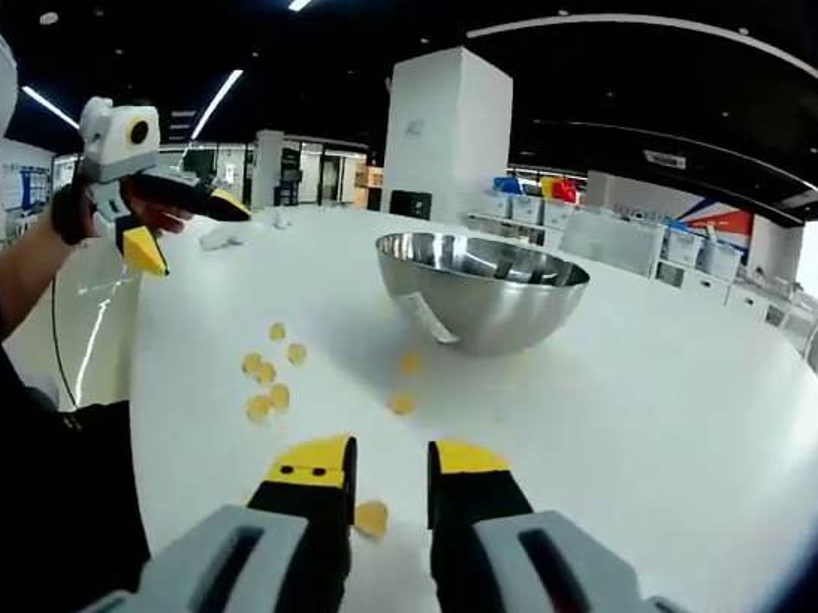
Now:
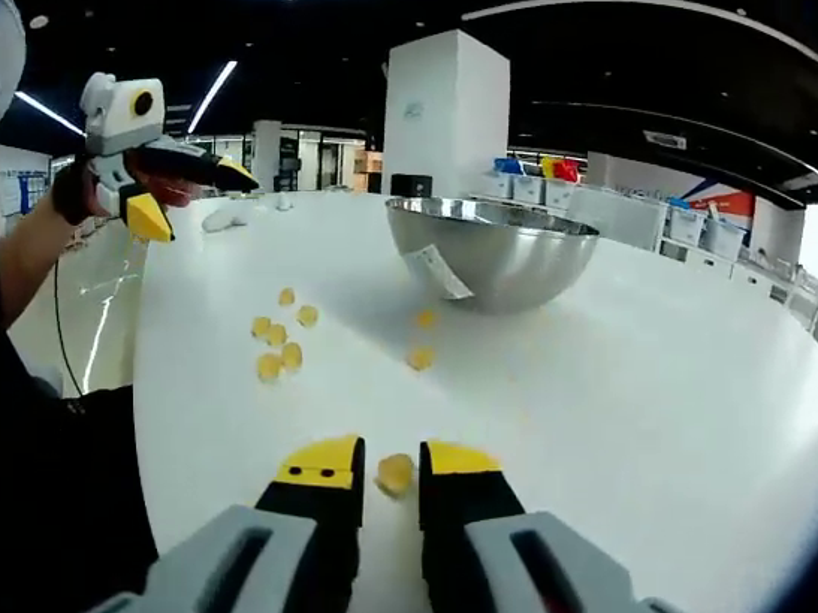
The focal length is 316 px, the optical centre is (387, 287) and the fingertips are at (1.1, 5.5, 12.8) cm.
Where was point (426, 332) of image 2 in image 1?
[411, 376]
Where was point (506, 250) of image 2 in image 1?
[492, 302]
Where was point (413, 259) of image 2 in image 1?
[401, 302]
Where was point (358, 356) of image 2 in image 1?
[343, 398]
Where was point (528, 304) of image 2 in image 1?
[516, 347]
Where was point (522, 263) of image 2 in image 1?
[509, 313]
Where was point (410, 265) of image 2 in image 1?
[398, 307]
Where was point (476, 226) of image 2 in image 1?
[462, 278]
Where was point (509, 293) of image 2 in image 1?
[495, 340]
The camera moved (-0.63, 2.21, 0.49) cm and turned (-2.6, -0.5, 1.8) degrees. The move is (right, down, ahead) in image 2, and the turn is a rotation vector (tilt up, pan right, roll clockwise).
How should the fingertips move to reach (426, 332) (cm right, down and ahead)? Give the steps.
In image 1: (411, 376)
Lens distortion: small
With the camera's turn undone = (411, 376) rotated by (2.6, 0.5, -1.8) degrees = (416, 360)
Shift in y = 360 - 332 = 28 px
Pixels from centre = 360 - 287 = 73 px
Depth = (focal length × move down - pixels from centre × move ahead) / shift = (316 × 2.21 - 73 × 0.49) / 28 = (698.36 - 35.77) / 28 = 662.59 / 28 = 23.7 cm
Right of the camera = (x - centre x) × depth / focal length = (426 - 387) × 23.7 / 316 = 2.9 cm
Down from the camera = (y - centre y) × depth / focal length = (332 - 287) × 23.7 / 316 = 3.4 cm
From the fingertips = (right, down, depth) - fingertips = (2.9, 3.4, 23.7) - (1.1, 5.5, 12.8) = (1.8, -2.1, 10.9) cm
Would closing now pinch that exact spot? no
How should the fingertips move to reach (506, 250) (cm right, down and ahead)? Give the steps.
In image 1: (492, 302)
Lens distortion: too large to triangulate
Depth ≈ 19.2 cm
Right of the camera ≈ 7.6 cm
Down from the camera ≈ -2.4 cm
From the fingertips = (right, down, depth) - fingertips = (7.6, -2.4, 19.2) - (1.1, 5.5, 12.8) = (6.5, -7.9, 6.4) cm
Would closing now pinch that exact spot? no
